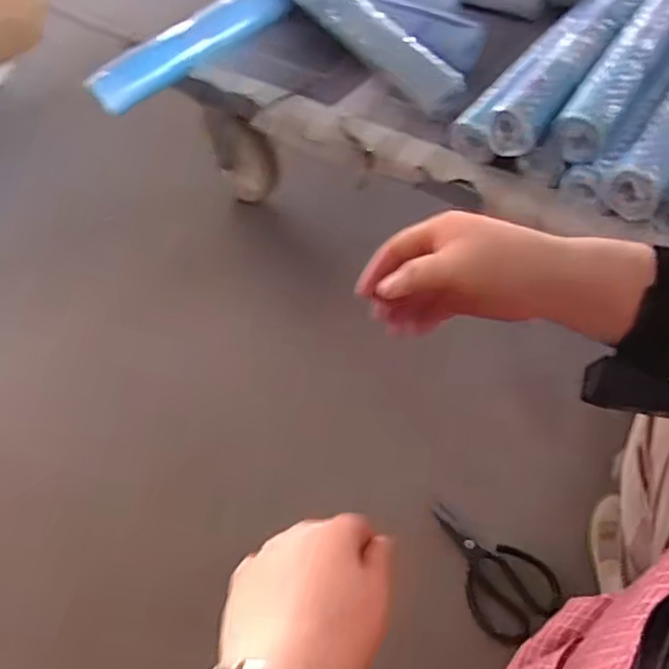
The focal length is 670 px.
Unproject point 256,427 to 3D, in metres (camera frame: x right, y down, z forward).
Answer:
(-0.108, 0.130, 0.929)

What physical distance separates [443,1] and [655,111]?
0.409m

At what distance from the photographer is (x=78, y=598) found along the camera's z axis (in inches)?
35.09

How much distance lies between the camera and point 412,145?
3.081ft

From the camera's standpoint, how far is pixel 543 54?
0.906 metres

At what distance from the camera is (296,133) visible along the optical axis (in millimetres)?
1020

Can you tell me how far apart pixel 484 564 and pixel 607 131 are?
0.561 metres

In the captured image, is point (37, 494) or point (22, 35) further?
point (22, 35)

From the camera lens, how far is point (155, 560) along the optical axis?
0.924m

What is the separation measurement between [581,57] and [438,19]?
0.270 metres

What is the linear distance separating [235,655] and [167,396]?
617 millimetres

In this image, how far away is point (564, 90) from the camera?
82.2 centimetres

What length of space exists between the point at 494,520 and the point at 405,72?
0.661 metres

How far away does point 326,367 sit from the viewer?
2.983 ft

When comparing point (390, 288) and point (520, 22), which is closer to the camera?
point (390, 288)

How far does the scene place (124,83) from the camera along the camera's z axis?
1086 mm

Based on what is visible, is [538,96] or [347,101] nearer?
[538,96]

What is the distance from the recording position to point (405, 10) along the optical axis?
105.7 centimetres

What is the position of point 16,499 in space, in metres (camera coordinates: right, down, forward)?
(-0.417, 0.217, 0.883)

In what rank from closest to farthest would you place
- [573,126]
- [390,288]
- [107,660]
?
[390,288] → [573,126] → [107,660]

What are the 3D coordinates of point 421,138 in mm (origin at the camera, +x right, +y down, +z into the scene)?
(121, -269, 938)

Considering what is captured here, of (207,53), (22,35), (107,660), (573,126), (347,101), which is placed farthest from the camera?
(22,35)

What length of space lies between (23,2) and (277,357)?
104.8 cm
